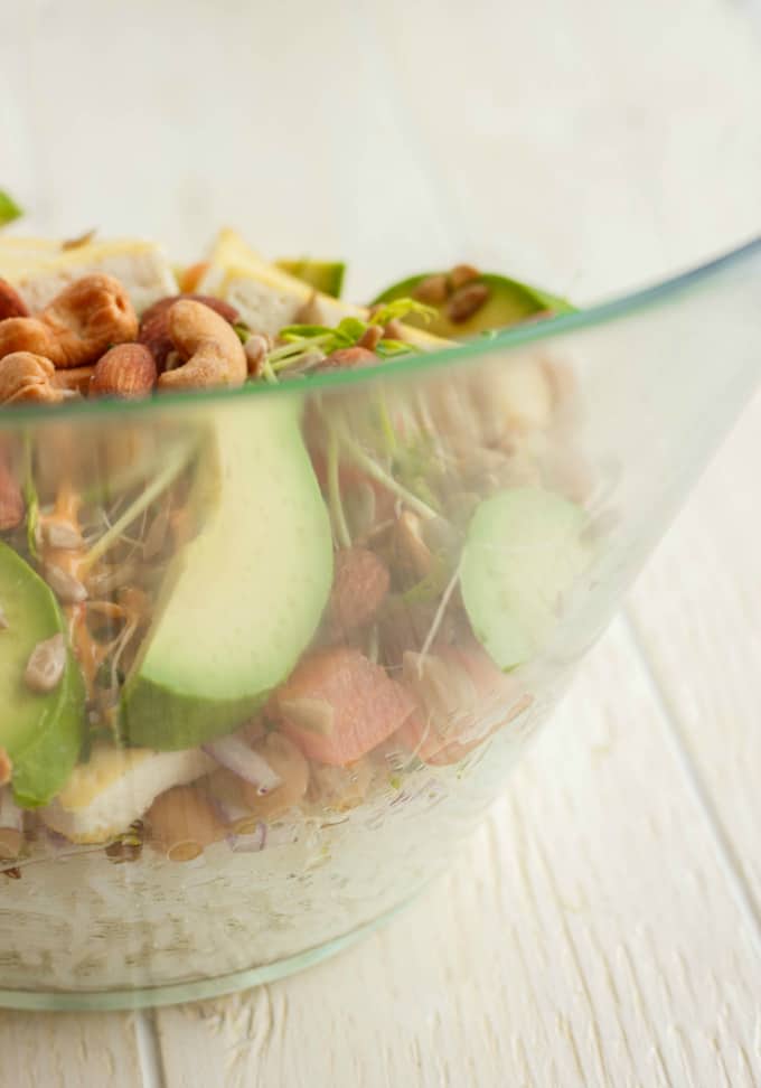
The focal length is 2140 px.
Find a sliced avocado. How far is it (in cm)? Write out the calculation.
Pixel: (235, 588)
Opposite edges: (171, 749), (296, 406)
Size in the image = √((296 - 171)² + (749 - 406)²) = 365 px
Real size ≈ 6.8 cm
Depth = focal length × real size / size in the image = 2140 × 6.8 / 365 = 39.9 cm
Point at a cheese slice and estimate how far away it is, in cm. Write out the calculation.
Pixel: (278, 292)
Opposite edges: (208, 268), (448, 346)
Size in the image = √((448 - 208)² + (346 - 268)²) = 252 px
Real size ≈ 6.5 cm
Depth = focal length × real size / size in the image = 2140 × 6.5 / 252 = 55.2 cm
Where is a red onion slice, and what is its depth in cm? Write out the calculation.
Pixel: (244, 762)
Opposite edges: (210, 741), (276, 787)
Size in the image = √((276 - 210)² + (787 - 741)²) = 80 px
Real size ≈ 1.6 cm
Depth = focal length × real size / size in the image = 2140 × 1.6 / 80 = 42.8 cm
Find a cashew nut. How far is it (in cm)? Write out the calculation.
Pixel: (90, 319)
Opposite edges: (49, 356), (123, 289)
Size in the image = √((123 - 49)² + (356 - 289)²) = 100 px
Real size ≈ 2.4 cm
Depth = focal length × real size / size in the image = 2140 × 2.4 / 100 = 51.4 cm
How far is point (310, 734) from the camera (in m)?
0.425
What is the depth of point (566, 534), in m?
0.435
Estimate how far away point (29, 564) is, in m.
0.397
